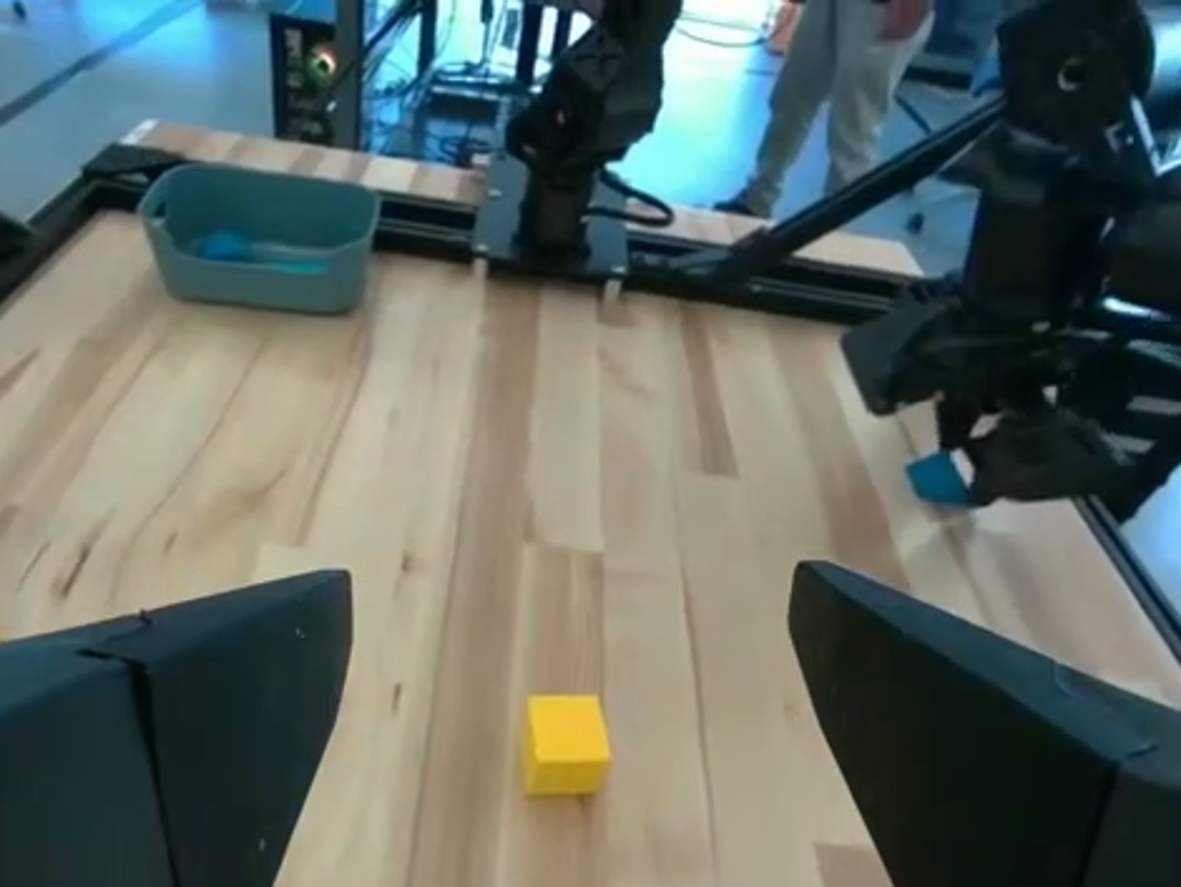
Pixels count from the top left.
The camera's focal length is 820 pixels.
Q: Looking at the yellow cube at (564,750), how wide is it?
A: ~3.4 cm
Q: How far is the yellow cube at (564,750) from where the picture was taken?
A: ~32.0 cm
